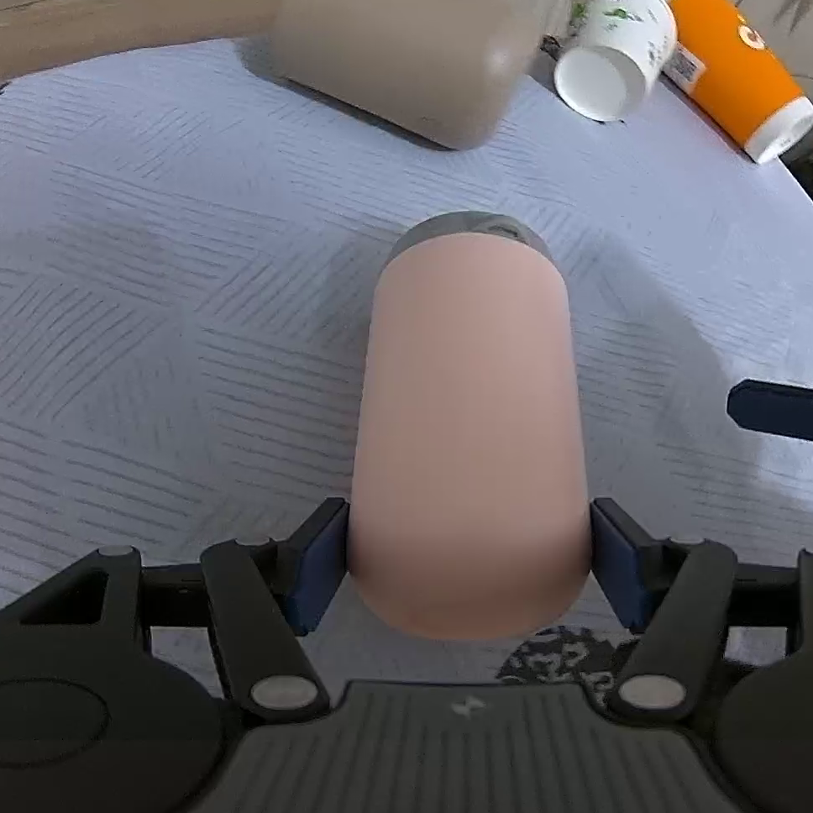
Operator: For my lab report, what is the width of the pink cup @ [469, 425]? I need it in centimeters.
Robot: Something like 5.4 centimeters.
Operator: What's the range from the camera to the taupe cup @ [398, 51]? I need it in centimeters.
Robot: 23.4 centimeters from the camera.
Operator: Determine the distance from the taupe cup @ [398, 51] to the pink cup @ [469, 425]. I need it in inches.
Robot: roughly 6.8 inches
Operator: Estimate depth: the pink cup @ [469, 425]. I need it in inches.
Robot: 5.4 inches.
